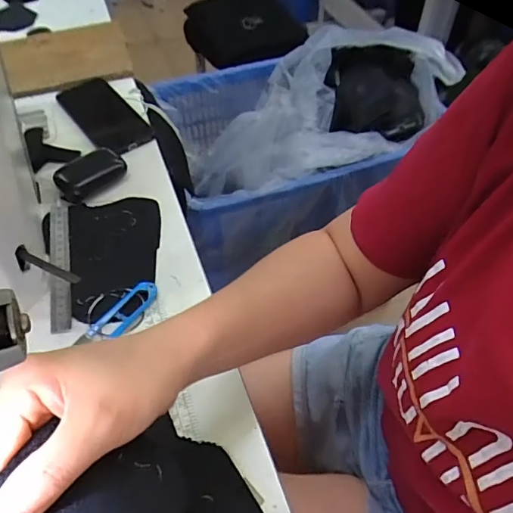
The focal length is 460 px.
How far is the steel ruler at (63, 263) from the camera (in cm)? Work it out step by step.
Edge pixels: (58, 199), (61, 333)
Real span ≈ 14.7 cm
Apparent span = sqrt((61 - 58)^2 + (333 - 199)^2) = 134 px
Distance from the camera = focal length * real span / apparent span = 460 * 14.7 / 134 = 50.5 cm
